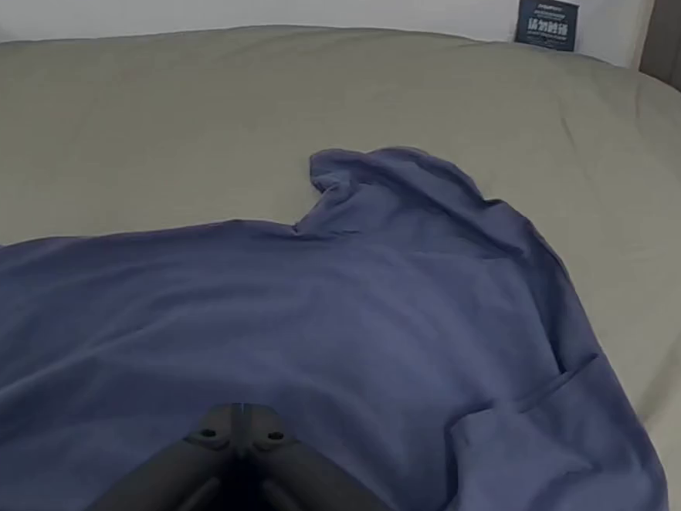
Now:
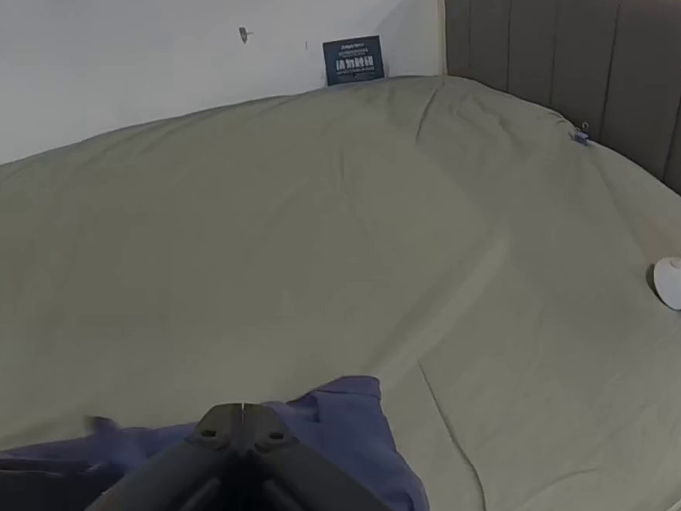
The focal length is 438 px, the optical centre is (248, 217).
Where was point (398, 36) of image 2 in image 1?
[596, 13]
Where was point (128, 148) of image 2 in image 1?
[291, 47]
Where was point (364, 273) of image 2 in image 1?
[624, 286]
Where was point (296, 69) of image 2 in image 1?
[487, 13]
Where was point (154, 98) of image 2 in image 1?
[321, 2]
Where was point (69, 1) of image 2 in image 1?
out of view
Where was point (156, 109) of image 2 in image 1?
[320, 15]
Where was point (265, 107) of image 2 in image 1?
[453, 45]
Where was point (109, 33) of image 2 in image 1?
out of view
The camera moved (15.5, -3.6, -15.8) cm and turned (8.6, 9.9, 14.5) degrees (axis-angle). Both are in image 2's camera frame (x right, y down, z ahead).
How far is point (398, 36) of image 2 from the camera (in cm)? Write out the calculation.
Match in image 1: (596, 13)
Lens distortion: too large to triangulate
Estimated depth ≈ 119.9 cm
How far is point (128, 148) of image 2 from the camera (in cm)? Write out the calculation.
Match in image 1: (291, 47)
Lens distortion: too large to triangulate
Estimated depth ≈ 100.5 cm
